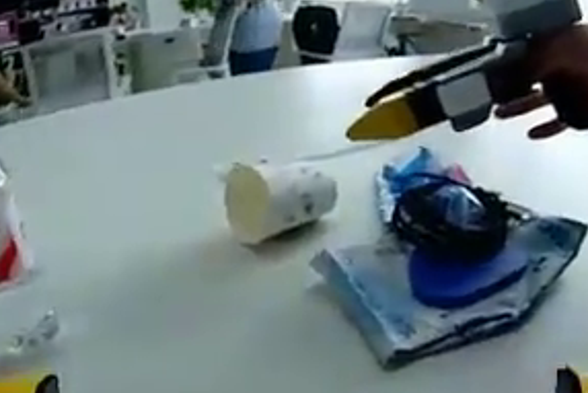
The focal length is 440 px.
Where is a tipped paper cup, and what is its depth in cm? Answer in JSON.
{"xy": [274, 196], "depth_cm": 34.2}
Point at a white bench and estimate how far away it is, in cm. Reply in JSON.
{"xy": [274, 387], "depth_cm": 23.8}
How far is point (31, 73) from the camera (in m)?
1.816
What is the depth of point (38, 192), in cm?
49.5
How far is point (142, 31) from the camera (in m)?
2.944
